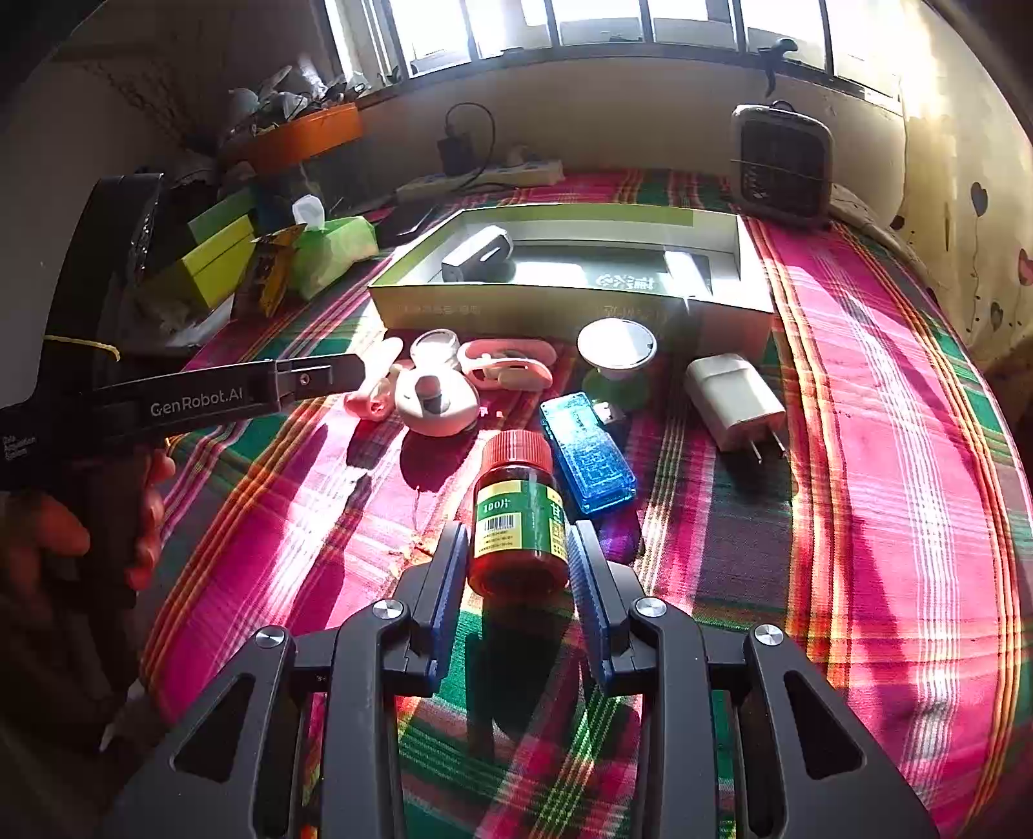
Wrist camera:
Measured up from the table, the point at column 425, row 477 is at 0.0 centimetres.
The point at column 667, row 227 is 2.0 centimetres above the table.
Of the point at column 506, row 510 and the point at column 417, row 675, the point at column 506, row 510 is lower.
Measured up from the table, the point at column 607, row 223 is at 2.0 centimetres.
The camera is 13.4 centimetres above the table.
